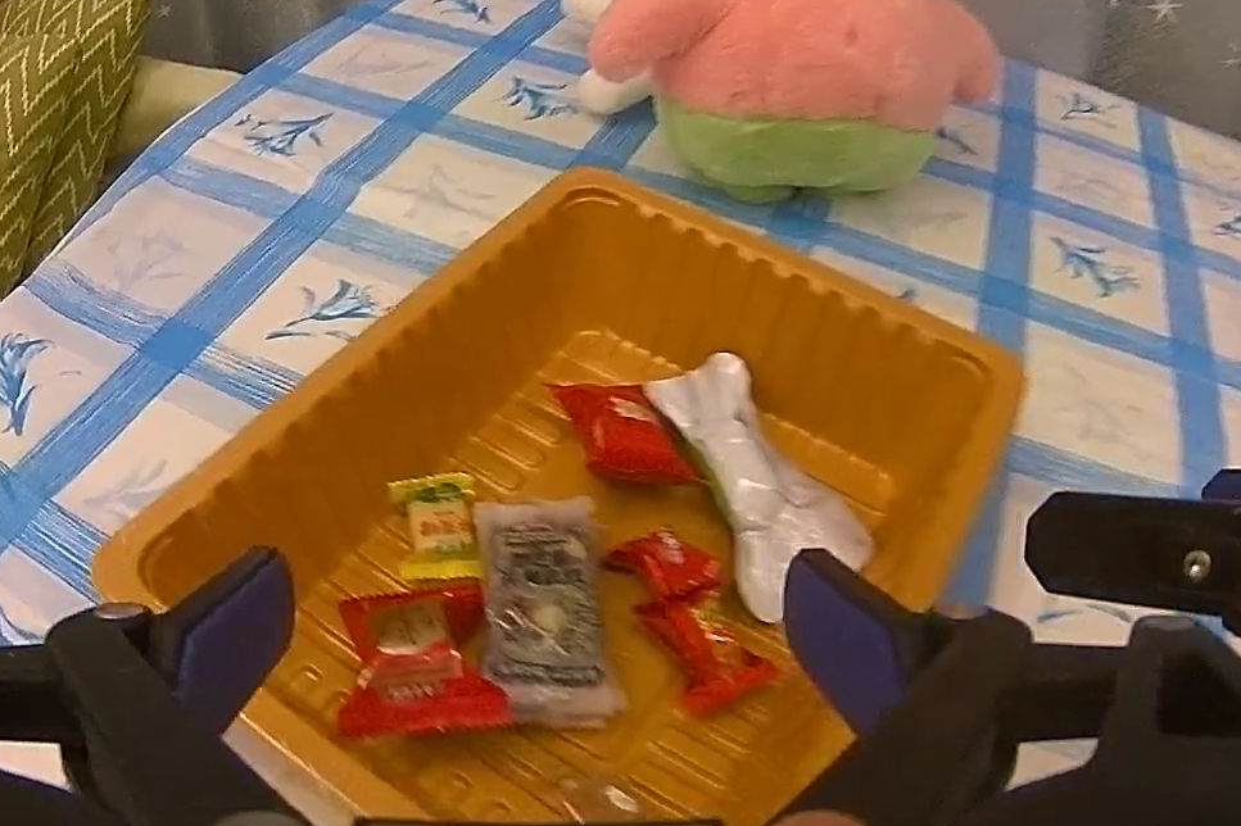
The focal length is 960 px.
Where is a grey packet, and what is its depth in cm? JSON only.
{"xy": [547, 609], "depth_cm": 30.3}
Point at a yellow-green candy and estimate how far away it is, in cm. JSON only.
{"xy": [439, 530], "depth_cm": 33.6}
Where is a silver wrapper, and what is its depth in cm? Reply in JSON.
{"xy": [752, 481], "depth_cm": 34.4}
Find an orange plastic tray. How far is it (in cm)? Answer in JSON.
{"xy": [359, 391], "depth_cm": 32.8}
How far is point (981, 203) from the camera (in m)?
0.521
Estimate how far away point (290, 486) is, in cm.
31.1
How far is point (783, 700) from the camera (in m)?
0.293
